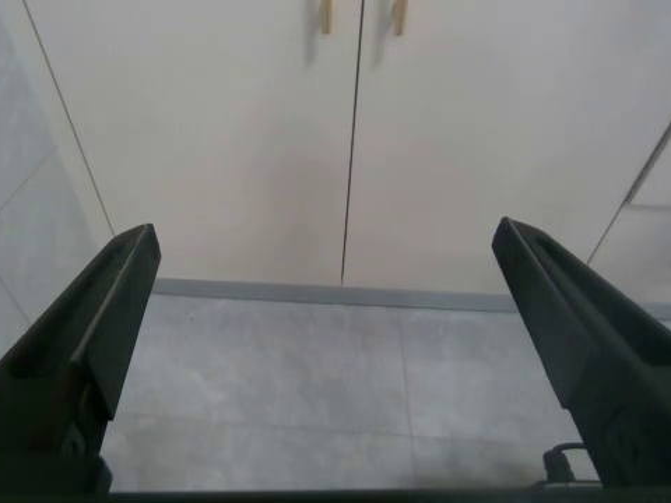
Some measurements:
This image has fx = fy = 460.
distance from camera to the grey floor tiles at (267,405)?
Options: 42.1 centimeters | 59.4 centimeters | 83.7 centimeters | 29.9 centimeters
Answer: 83.7 centimeters
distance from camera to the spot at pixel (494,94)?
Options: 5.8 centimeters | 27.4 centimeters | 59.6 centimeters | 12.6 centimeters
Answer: 59.6 centimeters
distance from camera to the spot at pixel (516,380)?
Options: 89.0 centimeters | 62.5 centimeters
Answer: 89.0 centimeters
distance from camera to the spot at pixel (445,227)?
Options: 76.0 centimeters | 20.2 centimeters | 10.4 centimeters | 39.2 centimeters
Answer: 76.0 centimeters
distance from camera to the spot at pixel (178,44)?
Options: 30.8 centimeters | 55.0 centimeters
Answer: 55.0 centimeters
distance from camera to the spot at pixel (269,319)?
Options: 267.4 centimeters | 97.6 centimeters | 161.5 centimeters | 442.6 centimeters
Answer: 97.6 centimeters
